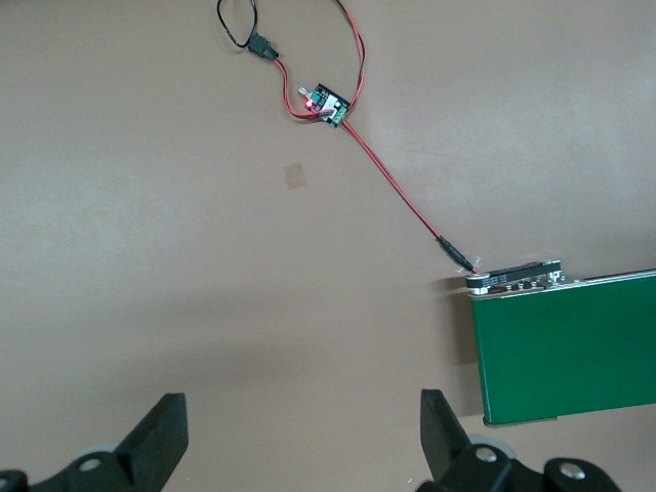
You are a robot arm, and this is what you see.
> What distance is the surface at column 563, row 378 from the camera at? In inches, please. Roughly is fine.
Somewhere near 18 in.
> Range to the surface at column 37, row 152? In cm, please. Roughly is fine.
Close to 51 cm.
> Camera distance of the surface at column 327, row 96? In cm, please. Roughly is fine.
Roughly 49 cm from the viewpoint.
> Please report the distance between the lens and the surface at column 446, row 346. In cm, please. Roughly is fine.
Somewhere near 52 cm.
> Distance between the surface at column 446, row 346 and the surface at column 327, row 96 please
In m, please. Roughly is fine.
Around 0.36 m.
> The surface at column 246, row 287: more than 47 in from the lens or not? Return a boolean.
false
